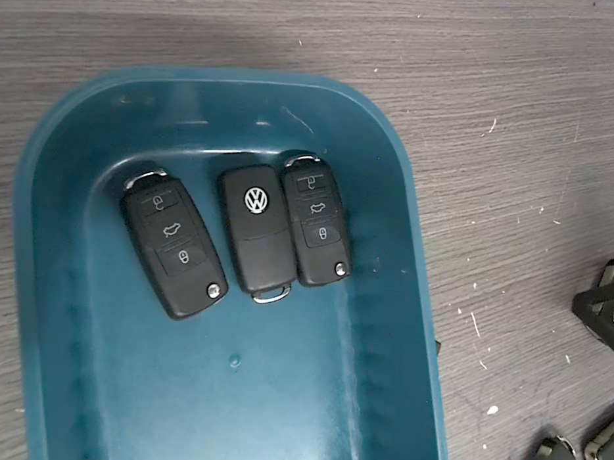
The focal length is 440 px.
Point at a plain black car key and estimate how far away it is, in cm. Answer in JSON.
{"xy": [249, 184], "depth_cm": 22.7}
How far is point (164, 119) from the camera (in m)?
0.21
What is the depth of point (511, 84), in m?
0.34
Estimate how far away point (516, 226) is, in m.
0.33
